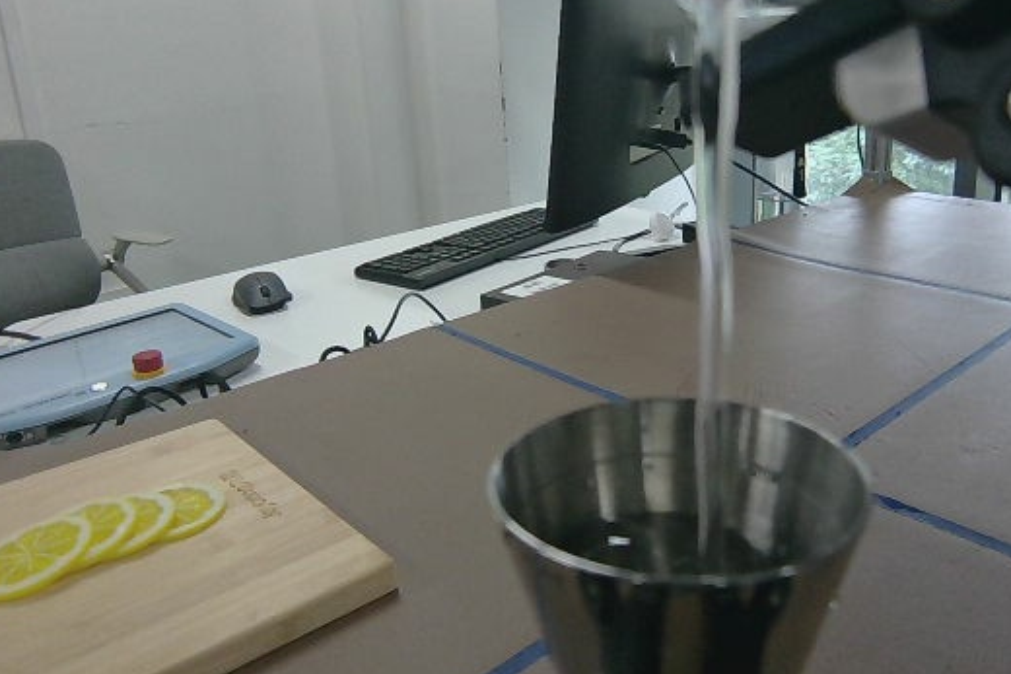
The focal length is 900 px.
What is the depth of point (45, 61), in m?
2.226
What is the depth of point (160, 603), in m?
0.427
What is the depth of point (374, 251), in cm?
148.7
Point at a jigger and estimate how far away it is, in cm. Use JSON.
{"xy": [679, 647], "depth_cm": 16.8}
